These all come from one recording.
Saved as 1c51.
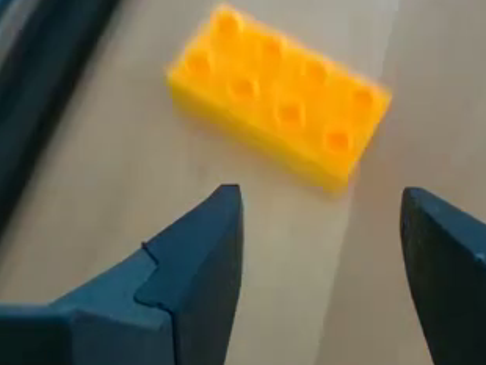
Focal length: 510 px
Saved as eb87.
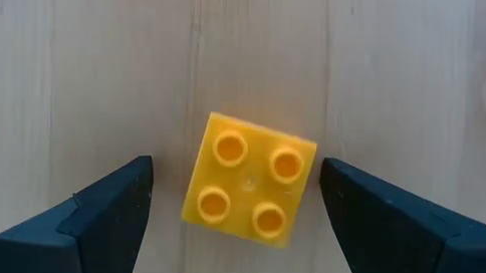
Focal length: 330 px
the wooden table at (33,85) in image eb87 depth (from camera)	11 centimetres
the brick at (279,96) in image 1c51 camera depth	16 centimetres
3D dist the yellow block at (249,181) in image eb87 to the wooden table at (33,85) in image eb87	8 centimetres
